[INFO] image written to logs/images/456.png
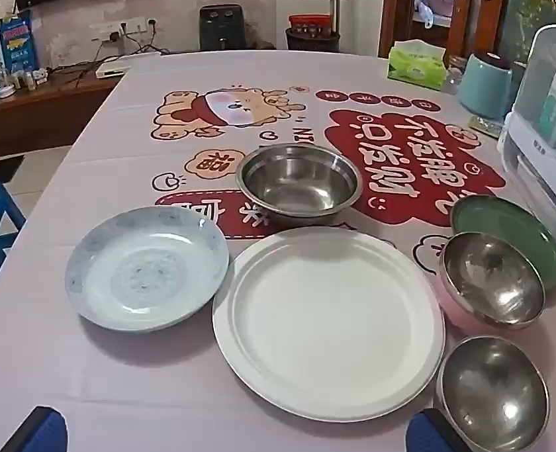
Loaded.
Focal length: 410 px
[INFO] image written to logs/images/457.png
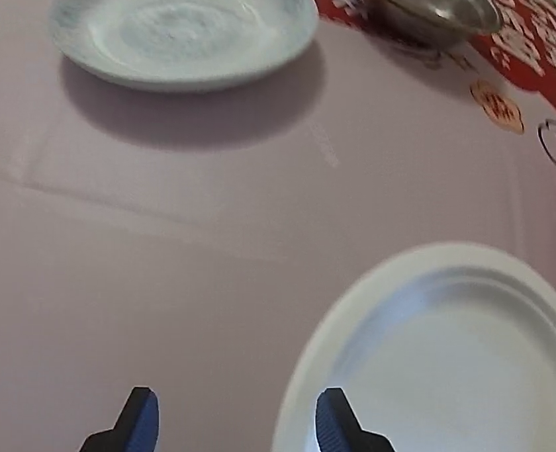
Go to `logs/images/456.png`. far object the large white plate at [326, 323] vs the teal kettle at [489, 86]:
the teal kettle
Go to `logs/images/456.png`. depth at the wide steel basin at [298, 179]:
55cm
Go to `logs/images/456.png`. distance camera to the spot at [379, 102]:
79cm
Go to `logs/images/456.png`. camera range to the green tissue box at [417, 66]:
87cm
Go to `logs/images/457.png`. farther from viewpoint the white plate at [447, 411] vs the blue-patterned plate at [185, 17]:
the blue-patterned plate
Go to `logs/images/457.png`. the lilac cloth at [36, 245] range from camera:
18cm
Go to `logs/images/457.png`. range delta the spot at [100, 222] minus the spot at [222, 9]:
-9cm
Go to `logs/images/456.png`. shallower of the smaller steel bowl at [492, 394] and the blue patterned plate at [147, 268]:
the smaller steel bowl
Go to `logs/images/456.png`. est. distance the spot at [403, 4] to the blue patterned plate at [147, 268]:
163cm
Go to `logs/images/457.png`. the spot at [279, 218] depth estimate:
21cm
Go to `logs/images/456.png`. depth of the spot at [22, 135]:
202cm
